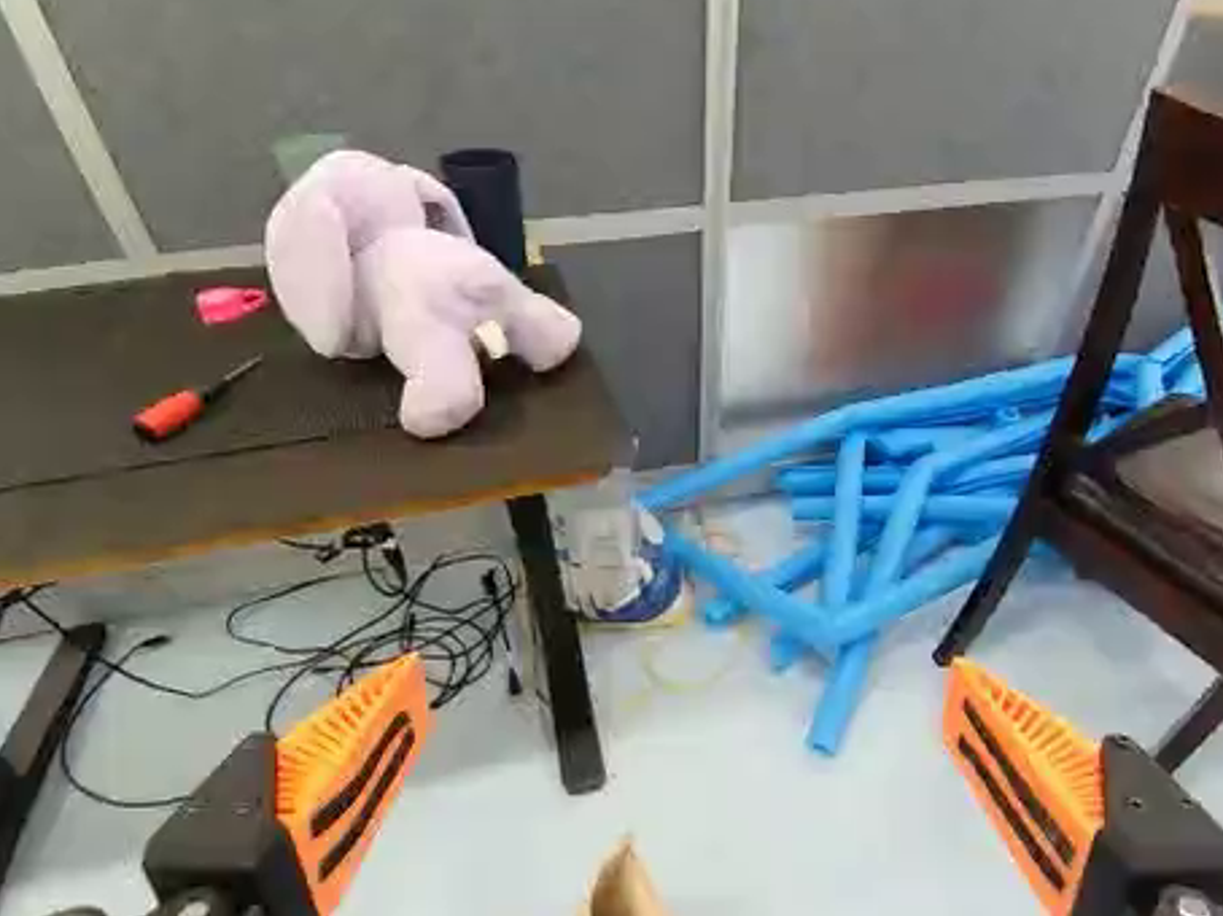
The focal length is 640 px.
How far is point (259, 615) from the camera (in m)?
1.332
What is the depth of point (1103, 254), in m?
1.440
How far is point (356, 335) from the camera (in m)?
0.670
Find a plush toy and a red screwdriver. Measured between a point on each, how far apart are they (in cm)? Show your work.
Plush toy: at (378, 268), depth ≈ 63.2 cm
Red screwdriver: at (173, 410), depth ≈ 63.6 cm
Difference across the image ≈ 25.1 cm
Depth difference = 63.6 - 63.2 = 0.4 cm
Total distance = sqrt(difference across the image^2 + depth difference^2) = sqrt(25.1^2 + 0.4^2) = 25.1 cm
